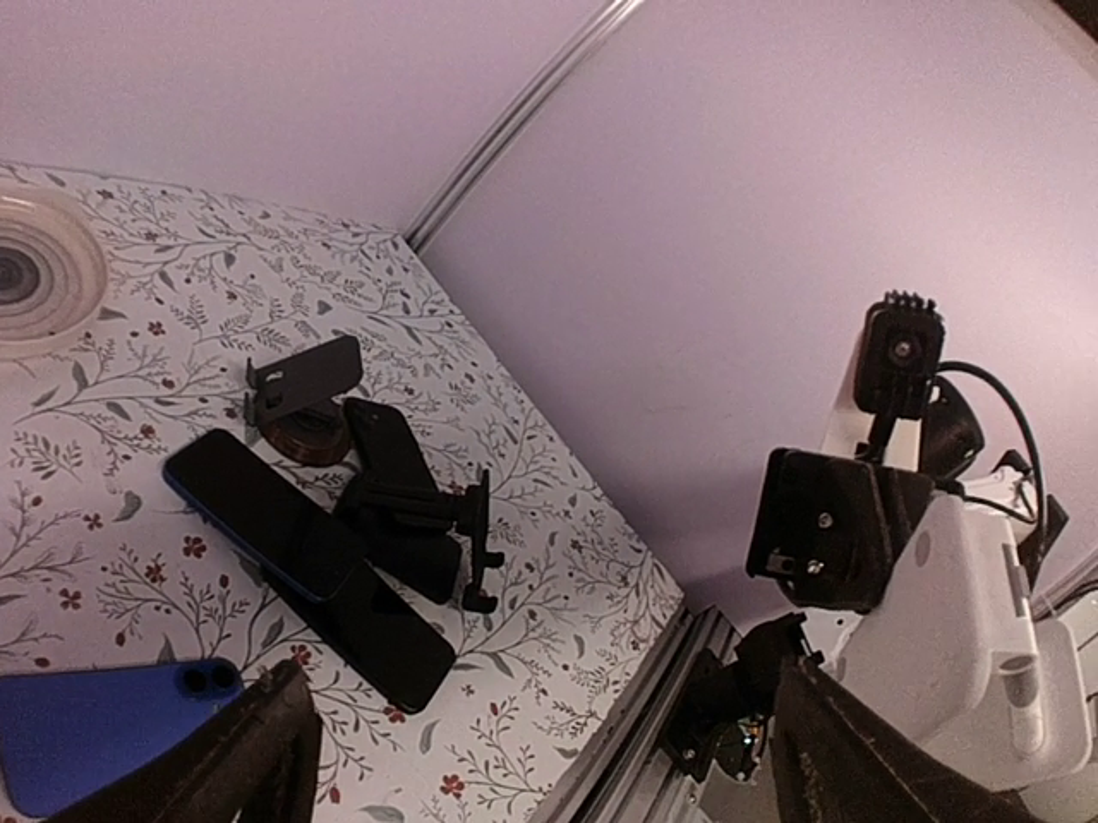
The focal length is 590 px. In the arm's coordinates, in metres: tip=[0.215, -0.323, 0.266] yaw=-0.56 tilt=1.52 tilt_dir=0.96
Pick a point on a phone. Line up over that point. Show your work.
Phone: pixel (102, 736)
Where the gripper would land: below the image
Offset right in the image ~ -0.062 m
Offset up in the image ~ 0.034 m
Image right, in the arm's axes = (cos(yaw), sin(yaw)) = (cos(-0.56), sin(-0.56)) = (0.847, -0.531)
Image up, in the arm's axes = (-sin(yaw), cos(yaw)) = (0.531, 0.847)
Move = offset right * image right + offset up * image up = -0.062 * (0.847, -0.531) + 0.034 * (0.531, 0.847) = (-0.034, 0.062) m
New position = tip + move = (0.215, -0.323) + (-0.034, 0.062) = (0.181, -0.261) m
Length of the move = sqrt((-0.034)**2 + 0.062**2) = 0.071 m
Lined up already (within 0.02 m)? 0.071 >= 0.02, so no
